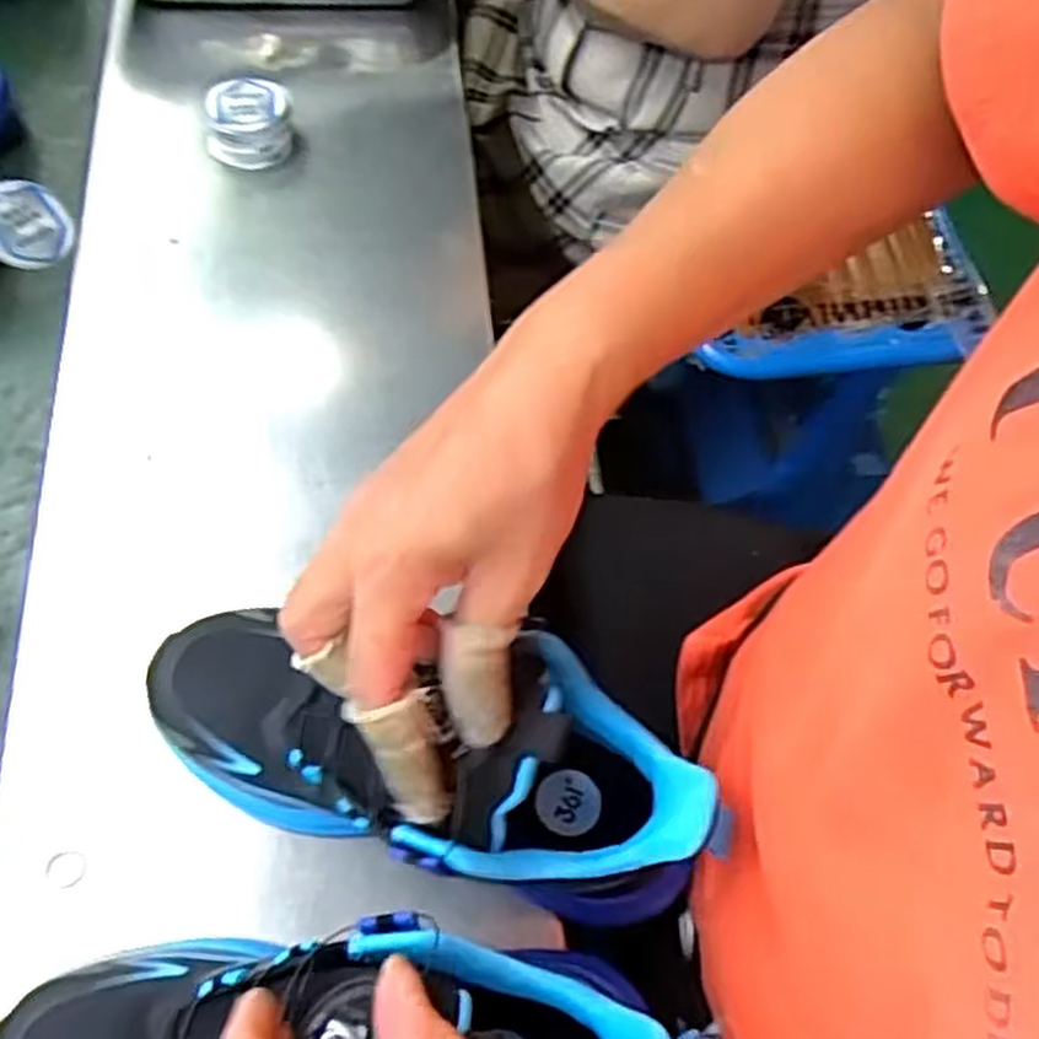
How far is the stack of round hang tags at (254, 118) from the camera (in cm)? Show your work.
Opposite edges: (248, 76), (248, 171)
True size ≈ 5.8 cm
Apparent size = 171 - 76 = 95 px
Focal length ≈ 910 px
Depth = focal length * true size / apparent size = 910 * 5.8 / 95 = 55.6 cm
